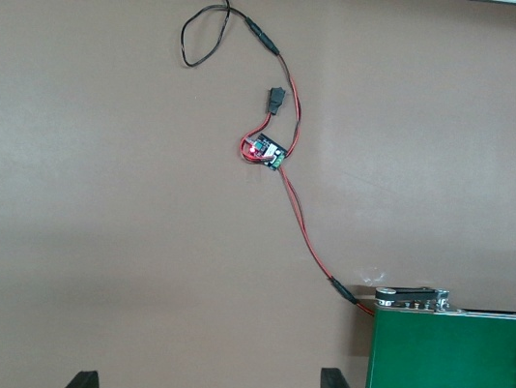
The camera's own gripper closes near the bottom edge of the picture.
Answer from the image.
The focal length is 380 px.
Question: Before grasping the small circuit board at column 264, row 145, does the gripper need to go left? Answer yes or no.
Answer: No

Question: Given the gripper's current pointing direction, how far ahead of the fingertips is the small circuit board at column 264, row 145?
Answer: 402 millimeters

